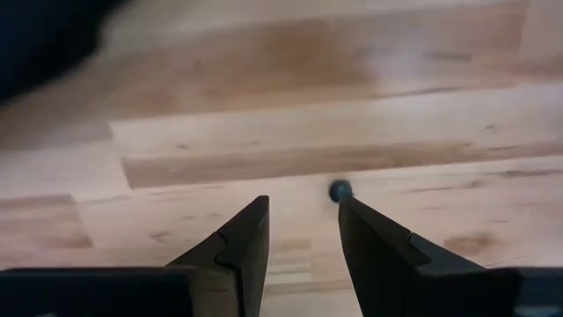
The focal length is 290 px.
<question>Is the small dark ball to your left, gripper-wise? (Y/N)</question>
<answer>N</answer>
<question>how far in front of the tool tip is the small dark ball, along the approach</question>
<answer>67 millimetres</answer>
